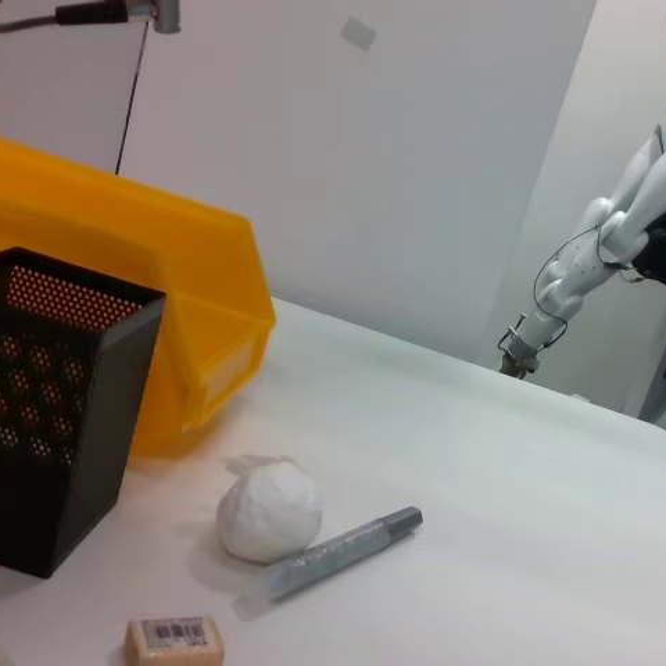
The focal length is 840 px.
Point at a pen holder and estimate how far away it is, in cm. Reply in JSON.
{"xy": [53, 403], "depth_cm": 32.7}
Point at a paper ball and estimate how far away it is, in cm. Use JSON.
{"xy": [269, 509], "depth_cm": 38.4}
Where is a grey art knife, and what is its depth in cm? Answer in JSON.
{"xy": [335, 554], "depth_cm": 40.7}
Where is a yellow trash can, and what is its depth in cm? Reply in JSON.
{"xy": [153, 250], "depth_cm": 41.1}
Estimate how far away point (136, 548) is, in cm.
38.5
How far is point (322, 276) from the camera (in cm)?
86.1
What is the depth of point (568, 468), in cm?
63.2
